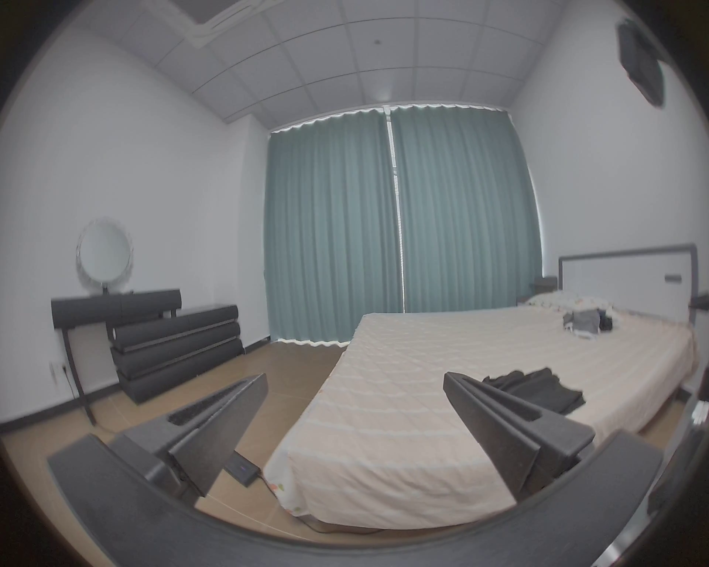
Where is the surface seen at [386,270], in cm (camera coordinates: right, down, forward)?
(34.4, -13.8, 201.2)

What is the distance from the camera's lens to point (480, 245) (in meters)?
1.79

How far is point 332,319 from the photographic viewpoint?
7.144ft

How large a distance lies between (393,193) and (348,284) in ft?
3.61

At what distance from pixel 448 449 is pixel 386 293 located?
1765 mm

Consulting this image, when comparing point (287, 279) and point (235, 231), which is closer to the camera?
point (235, 231)

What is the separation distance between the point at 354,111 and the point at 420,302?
252.6 cm

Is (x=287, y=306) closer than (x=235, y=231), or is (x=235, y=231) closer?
(x=235, y=231)

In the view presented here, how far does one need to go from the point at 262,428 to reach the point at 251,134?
2938 millimetres

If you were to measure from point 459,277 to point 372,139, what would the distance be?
187.3cm

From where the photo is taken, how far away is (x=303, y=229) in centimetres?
216.4

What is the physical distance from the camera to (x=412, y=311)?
6.502 feet

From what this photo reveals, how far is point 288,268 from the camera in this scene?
7.282ft

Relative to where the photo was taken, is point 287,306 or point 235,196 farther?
point 287,306

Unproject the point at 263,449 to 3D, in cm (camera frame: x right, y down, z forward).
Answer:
(-42.2, 77.3, 67.0)

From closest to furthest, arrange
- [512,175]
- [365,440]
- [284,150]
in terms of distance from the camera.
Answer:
[365,440] → [512,175] → [284,150]

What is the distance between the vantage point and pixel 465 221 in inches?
71.38

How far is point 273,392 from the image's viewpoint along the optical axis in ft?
3.86

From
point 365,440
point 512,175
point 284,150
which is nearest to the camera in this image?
point 365,440

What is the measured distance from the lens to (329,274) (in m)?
2.14

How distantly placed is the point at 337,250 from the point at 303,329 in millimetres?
1022

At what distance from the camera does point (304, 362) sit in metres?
1.70

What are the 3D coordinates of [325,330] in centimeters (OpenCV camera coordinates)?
(-32.3, 54.7, 220.3)
